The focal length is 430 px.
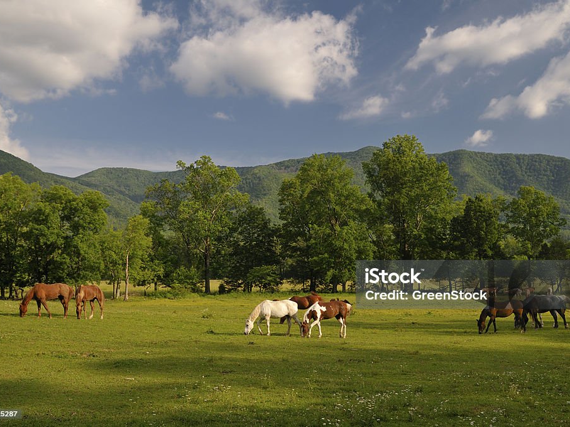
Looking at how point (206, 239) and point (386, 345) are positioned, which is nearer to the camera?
point (386, 345)

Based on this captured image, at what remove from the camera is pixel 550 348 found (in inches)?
809

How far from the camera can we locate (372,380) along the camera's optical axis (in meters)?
13.5

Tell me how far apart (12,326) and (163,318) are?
9.46 meters

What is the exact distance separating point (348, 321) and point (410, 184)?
40.4 m

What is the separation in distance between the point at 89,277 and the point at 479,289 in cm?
5092

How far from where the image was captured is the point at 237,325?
90.4ft

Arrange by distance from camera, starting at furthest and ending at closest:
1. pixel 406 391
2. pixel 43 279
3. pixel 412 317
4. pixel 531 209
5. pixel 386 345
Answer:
pixel 531 209
pixel 43 279
pixel 412 317
pixel 386 345
pixel 406 391

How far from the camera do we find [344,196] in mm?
67590

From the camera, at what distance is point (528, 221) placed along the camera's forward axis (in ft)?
217

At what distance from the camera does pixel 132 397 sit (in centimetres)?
1140

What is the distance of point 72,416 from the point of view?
9738 mm

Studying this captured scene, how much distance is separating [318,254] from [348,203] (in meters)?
9.43

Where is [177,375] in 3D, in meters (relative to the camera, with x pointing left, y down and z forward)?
(3.46, 5.21, 14.00)

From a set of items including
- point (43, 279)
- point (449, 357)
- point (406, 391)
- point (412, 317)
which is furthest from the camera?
point (43, 279)

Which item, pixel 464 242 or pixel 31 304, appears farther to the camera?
pixel 464 242

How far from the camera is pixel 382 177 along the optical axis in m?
69.0

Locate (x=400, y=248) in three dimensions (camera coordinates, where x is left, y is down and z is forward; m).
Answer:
(-18.28, 5.51, 67.99)

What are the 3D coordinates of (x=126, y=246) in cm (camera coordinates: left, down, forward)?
(2175, 454, 5991)

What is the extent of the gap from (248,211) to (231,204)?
4.34 meters

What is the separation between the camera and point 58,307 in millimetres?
32379

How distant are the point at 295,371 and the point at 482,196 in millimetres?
58185
